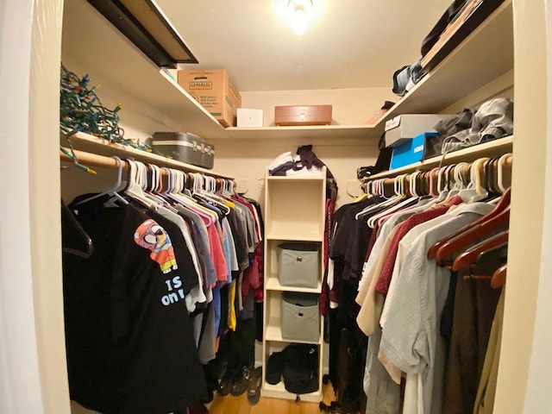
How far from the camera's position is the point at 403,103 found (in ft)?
3.81

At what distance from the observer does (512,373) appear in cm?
31

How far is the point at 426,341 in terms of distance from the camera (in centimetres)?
62

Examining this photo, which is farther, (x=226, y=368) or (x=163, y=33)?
(x=226, y=368)

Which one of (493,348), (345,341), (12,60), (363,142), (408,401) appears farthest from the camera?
(363,142)

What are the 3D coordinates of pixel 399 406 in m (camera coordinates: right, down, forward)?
(0.41, 0.66, 0.76)

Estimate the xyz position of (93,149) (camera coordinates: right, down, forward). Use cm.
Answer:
(-59, -19, 75)

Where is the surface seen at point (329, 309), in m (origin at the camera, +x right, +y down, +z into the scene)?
(0.38, 0.72, 1.64)

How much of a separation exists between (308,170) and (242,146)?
0.62 meters

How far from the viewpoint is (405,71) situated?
115 cm

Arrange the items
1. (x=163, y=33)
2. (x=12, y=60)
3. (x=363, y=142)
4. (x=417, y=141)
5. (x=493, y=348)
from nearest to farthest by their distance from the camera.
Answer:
(x=12, y=60) < (x=493, y=348) < (x=163, y=33) < (x=417, y=141) < (x=363, y=142)

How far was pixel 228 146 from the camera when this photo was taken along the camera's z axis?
6.44 ft

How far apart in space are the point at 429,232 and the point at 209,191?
3.62ft

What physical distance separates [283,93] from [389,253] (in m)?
1.57

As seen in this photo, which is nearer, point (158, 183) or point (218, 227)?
point (158, 183)

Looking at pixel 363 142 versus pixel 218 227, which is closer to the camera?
pixel 218 227

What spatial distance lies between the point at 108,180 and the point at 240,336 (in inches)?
58.0

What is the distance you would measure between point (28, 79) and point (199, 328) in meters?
0.92

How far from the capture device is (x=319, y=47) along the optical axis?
1.32 m

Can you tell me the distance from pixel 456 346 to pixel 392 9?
1.34 m

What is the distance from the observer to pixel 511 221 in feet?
1.07

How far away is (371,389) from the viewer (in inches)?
30.9

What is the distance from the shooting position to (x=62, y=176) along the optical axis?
859 millimetres
